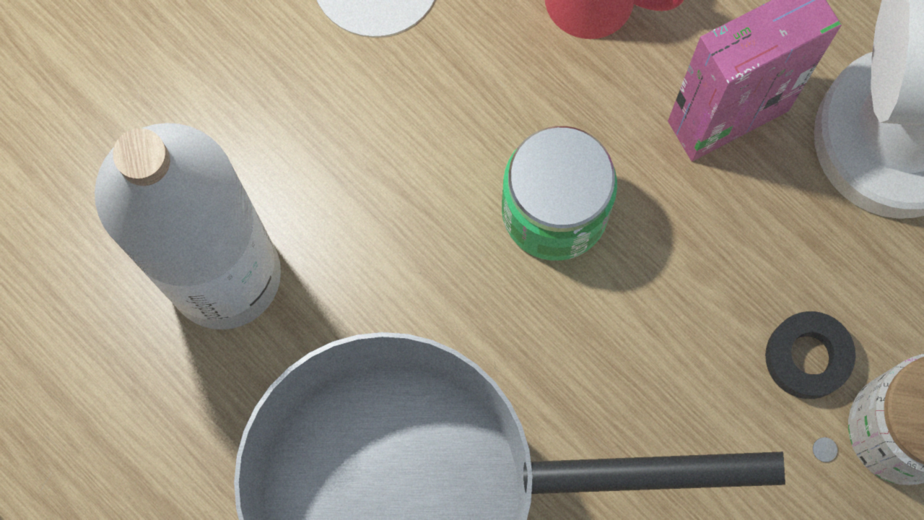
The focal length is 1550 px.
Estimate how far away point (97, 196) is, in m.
0.961
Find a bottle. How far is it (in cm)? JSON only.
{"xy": [188, 224], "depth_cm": 94.1}
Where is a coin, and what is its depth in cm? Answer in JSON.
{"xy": [824, 449], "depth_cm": 115.8}
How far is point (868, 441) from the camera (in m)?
1.110
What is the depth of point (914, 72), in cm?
99.0
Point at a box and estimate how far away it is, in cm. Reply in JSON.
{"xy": [750, 71], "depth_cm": 103.7}
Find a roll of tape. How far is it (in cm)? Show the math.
Location: (828, 337)
Opposite edges: (779, 386), (841, 324)
Apparent size = √((841 − 779)² + (386 − 324)²) = 88 px
True size ≈ 6.7 cm
Distance = focal length × true size / apparent size = 1550 × 6.7 / 88 = 118.0 cm
